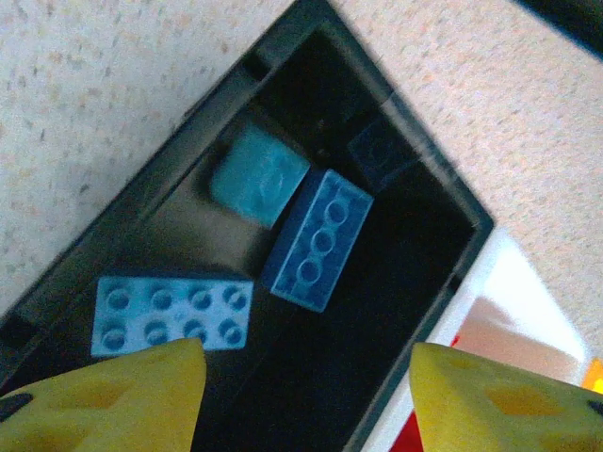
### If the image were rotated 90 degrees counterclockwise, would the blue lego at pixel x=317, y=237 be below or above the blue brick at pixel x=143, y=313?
above

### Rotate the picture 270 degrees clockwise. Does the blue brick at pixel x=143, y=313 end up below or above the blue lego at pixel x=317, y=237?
below

